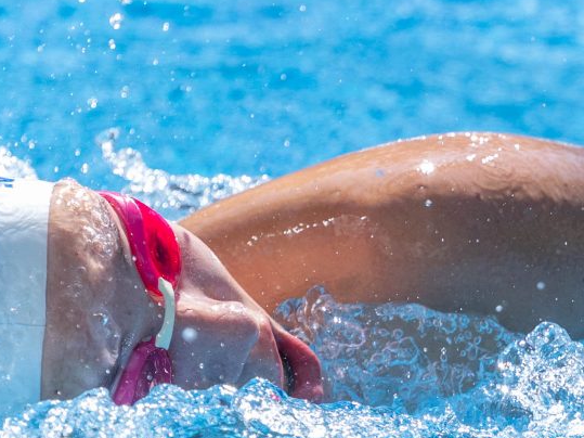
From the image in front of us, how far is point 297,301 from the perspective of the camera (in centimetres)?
369

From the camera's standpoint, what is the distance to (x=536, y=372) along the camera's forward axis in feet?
12.1

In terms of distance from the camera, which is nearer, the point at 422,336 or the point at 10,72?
the point at 422,336

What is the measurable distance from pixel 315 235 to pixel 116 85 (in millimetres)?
2416

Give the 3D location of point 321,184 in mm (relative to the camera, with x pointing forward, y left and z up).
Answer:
(3818, -39, 46)

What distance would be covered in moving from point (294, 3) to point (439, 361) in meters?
3.25

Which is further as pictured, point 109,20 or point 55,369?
point 109,20

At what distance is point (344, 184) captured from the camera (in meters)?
3.78

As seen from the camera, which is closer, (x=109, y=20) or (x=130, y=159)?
(x=130, y=159)

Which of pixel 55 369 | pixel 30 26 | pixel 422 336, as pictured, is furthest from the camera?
pixel 30 26

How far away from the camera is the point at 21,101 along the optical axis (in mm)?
5927

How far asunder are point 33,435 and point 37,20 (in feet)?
12.0

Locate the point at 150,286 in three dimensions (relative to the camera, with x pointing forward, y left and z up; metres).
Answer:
(3.15, 0.16, -0.07)

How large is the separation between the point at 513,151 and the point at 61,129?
1.98 meters

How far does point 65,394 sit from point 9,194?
233mm

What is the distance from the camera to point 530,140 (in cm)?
403

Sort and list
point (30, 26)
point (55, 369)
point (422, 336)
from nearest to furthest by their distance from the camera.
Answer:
point (55, 369) → point (422, 336) → point (30, 26)

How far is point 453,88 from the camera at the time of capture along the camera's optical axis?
247 inches

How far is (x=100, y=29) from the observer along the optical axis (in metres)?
6.58

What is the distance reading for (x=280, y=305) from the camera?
3.71 meters

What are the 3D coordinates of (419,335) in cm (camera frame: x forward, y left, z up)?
(366, -16, -15)

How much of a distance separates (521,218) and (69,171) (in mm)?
1902

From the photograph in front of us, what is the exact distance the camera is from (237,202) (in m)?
3.91
